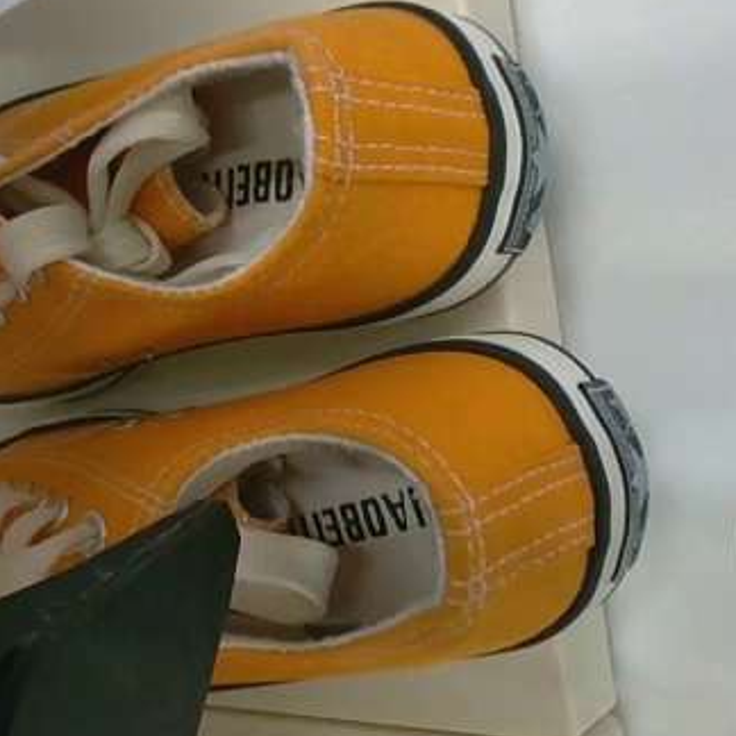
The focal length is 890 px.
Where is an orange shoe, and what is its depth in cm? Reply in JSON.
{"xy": [319, 171], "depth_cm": 13.5}
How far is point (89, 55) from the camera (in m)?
0.260
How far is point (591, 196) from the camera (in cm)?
21.6
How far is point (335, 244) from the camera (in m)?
0.148
